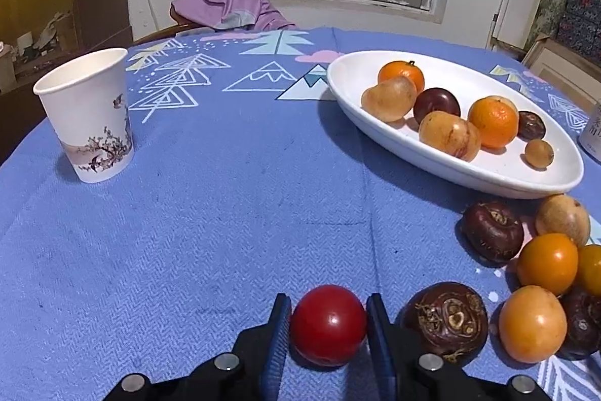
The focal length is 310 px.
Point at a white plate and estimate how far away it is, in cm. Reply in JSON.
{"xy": [499, 179], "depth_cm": 16.6}
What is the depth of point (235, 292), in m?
0.143
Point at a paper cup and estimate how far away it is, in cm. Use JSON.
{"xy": [82, 95], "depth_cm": 13.5}
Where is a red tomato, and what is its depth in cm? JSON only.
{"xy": [327, 324], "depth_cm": 10.7}
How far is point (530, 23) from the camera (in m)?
1.083
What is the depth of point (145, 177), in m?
0.191
